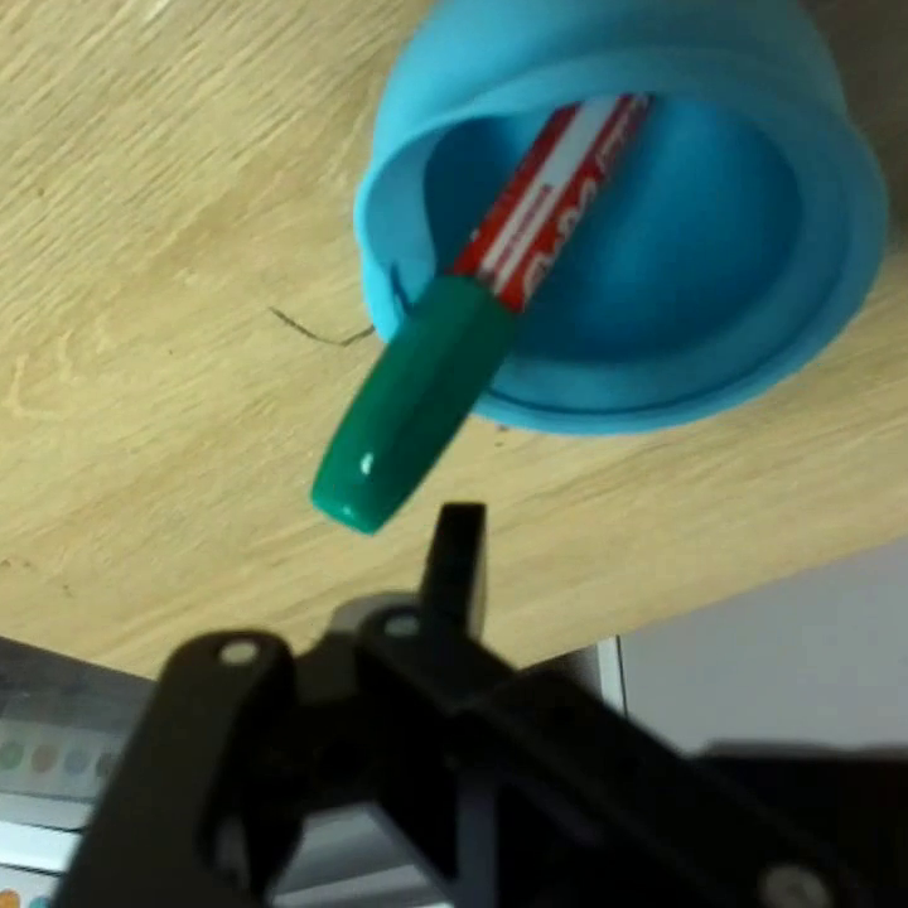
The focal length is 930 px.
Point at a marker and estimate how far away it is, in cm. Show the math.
Location: (442, 357)
Opposite edges: (444, 275), (516, 323)
Apparent span = √((516 - 444)² + (323 - 275)²) = 87 px
Physical span ≈ 1.6 cm
Distance = focal length · physical span / apparent span = 930 · 1.6 / 87 = 17.1 cm
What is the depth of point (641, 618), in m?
0.447
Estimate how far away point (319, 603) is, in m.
0.428
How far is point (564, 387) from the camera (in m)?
0.203
